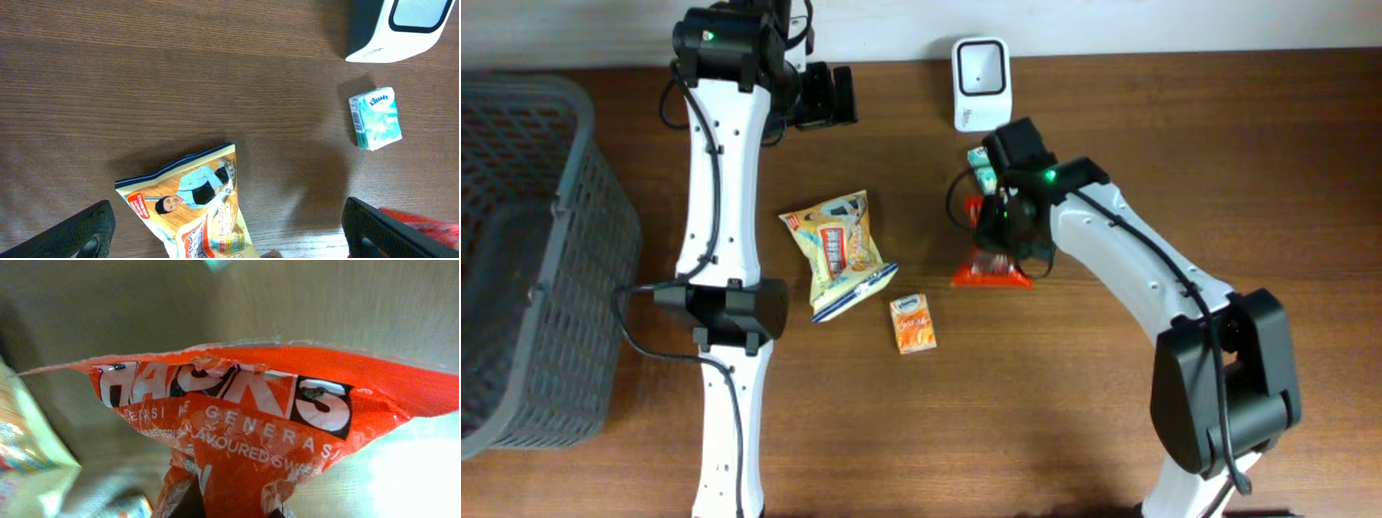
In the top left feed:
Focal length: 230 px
The small green tissue pack located at 375,118 is on the left or the right of the end effector? right
how far till the fingertips are even with the small green tissue pack located at 375,118
A rough figure will do. 209 mm
